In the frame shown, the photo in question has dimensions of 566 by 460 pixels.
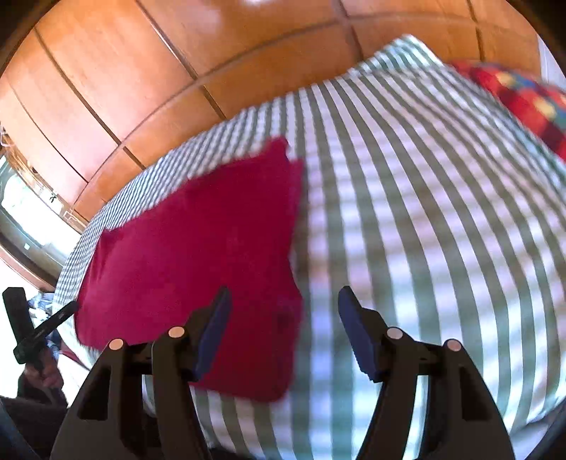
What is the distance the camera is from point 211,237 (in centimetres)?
23.8

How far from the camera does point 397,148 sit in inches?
8.07

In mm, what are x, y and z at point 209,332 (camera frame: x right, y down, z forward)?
(-29, 41, 81)

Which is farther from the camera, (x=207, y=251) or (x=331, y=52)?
(x=331, y=52)

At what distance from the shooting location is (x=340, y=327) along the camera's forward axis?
0.465ft

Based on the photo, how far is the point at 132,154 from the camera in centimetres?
56.3

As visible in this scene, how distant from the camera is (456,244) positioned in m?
0.129

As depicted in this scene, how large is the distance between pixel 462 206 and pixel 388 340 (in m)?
0.158

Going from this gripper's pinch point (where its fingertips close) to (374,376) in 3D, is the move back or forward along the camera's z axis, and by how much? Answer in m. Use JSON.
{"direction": "back", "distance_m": 0.072}

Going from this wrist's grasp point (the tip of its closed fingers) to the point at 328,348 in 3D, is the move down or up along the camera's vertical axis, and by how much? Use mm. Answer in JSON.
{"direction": "down", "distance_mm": 45}

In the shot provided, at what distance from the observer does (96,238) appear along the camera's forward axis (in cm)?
56.5

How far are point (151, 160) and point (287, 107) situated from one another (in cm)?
49.4

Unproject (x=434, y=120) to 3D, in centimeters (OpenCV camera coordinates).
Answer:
(20.8, -15.2, 20.1)

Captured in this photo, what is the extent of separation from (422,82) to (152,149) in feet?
2.375

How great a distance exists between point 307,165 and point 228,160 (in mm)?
155

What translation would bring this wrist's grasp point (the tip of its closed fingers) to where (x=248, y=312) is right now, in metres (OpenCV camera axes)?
(-0.027, 0.029, 0.044)

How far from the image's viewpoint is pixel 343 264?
167 mm

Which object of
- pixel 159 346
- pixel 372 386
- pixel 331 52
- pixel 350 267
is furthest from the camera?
pixel 331 52

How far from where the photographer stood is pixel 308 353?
0.460ft

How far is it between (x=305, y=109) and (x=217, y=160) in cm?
18.2

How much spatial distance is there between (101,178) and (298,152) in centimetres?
84.3

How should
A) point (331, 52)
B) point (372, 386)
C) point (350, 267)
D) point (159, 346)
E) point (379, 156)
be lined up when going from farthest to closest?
point (331, 52), point (379, 156), point (350, 267), point (372, 386), point (159, 346)

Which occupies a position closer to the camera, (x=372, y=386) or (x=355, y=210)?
(x=372, y=386)

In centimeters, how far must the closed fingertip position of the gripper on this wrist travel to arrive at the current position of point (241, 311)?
6.5

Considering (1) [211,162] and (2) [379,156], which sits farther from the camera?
(1) [211,162]

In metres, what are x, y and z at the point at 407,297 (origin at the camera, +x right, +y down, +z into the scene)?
(0.092, 0.045, 0.130)

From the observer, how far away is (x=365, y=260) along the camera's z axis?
0.161m
